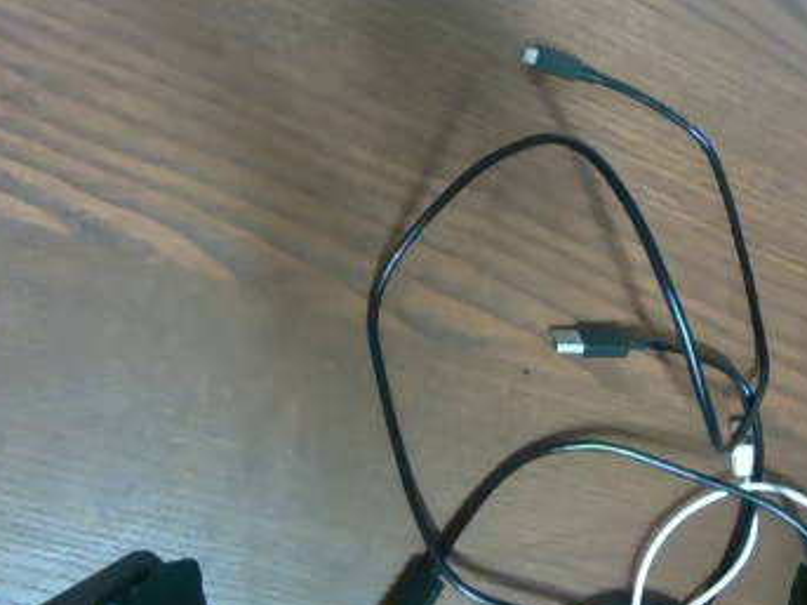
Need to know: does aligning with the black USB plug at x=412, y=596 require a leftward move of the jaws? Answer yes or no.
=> yes
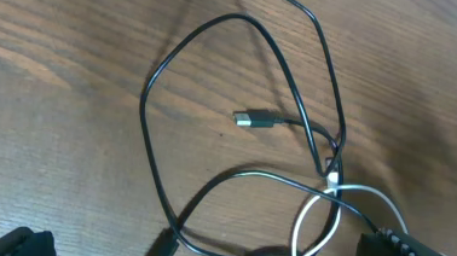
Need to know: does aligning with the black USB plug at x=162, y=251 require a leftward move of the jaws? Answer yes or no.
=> yes
